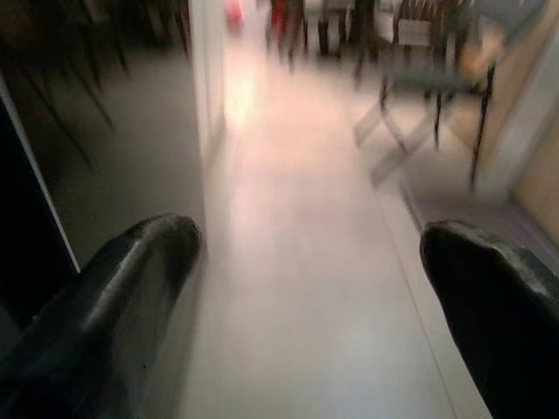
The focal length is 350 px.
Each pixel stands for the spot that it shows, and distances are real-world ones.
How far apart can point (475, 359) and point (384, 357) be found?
856mm

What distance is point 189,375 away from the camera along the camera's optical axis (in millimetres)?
784

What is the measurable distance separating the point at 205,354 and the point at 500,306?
2.775ft

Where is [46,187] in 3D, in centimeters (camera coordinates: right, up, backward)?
(-15.1, 1.3, -22.7)

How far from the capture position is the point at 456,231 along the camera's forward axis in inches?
3.45

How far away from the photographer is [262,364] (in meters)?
0.813

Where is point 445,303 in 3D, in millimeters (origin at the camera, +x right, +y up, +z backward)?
(44, -26, -93)

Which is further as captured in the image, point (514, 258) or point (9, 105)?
point (9, 105)

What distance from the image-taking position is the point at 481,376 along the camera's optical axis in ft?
0.253

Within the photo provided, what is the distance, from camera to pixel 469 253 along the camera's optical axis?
0.081 metres

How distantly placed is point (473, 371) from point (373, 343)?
2.825 ft

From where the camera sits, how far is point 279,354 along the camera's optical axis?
2.726 feet

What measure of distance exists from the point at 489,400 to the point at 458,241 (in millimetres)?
35

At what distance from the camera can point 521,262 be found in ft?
0.233

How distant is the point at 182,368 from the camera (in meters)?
0.793

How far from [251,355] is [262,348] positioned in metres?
0.031

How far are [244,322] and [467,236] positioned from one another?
0.858 m

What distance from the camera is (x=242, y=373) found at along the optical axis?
0.797 meters

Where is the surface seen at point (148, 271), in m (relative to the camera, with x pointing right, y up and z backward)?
(-0.027, -0.014, -0.073)

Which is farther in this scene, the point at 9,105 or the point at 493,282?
the point at 9,105
